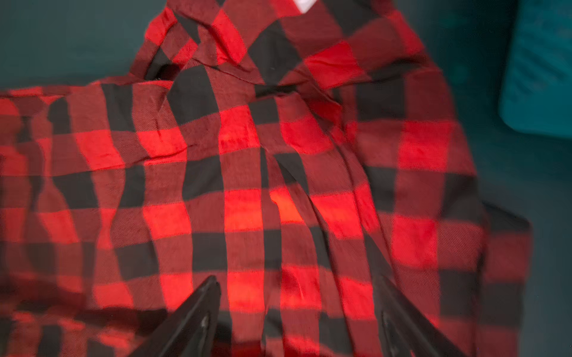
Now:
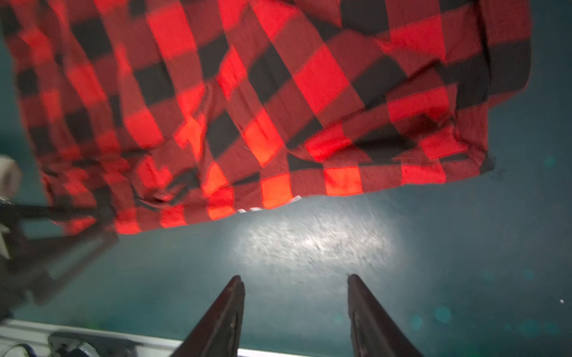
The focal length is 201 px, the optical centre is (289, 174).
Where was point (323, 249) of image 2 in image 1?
out of view
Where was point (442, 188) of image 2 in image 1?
out of view
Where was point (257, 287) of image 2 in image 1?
out of view
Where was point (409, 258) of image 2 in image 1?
out of view
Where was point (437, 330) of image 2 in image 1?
out of view
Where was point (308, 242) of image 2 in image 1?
out of view
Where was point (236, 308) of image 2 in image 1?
on the gripper
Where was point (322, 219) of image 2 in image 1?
out of view
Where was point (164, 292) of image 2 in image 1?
out of view
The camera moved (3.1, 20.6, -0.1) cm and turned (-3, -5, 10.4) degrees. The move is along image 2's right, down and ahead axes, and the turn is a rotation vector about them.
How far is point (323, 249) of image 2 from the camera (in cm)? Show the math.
In image 1: out of view, so can't triangulate
Depth ≈ 23.8 cm
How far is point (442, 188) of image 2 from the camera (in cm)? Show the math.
In image 1: out of view, so can't triangulate
Depth ≈ 19.9 cm
